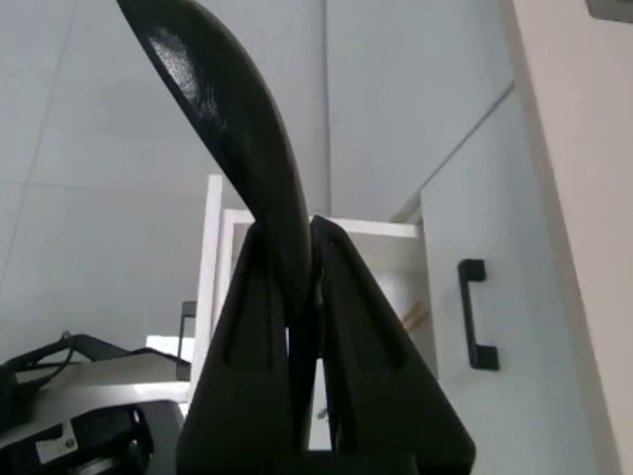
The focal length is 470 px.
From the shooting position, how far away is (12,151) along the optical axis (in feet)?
3.486

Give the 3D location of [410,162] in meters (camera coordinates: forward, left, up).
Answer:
(0.629, -0.122, 0.099)

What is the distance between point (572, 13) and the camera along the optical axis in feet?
1.342

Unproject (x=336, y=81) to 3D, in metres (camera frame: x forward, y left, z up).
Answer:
(1.127, -0.043, 0.377)

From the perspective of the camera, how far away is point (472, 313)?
42.7 cm

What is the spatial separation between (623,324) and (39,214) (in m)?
1.114

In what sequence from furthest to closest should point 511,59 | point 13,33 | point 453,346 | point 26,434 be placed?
point 13,33, point 26,434, point 453,346, point 511,59

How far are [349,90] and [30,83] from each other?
2.768ft

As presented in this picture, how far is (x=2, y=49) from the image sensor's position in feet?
3.813

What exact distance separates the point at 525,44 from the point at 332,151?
0.698m

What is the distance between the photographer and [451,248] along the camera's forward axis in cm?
50.1

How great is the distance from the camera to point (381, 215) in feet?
2.347

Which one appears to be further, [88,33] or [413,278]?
[88,33]

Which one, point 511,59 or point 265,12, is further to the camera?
point 265,12

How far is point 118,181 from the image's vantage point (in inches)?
42.17

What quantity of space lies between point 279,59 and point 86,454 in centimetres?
105.2

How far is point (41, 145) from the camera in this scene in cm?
107.8

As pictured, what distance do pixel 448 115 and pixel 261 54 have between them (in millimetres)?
875

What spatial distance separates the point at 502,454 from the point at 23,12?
1527 mm

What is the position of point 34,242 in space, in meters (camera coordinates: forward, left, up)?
(0.992, 0.655, -0.012)

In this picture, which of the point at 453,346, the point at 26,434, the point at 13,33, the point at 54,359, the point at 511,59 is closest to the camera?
the point at 511,59

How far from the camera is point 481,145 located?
0.463 m

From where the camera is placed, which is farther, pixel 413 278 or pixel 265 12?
pixel 265 12
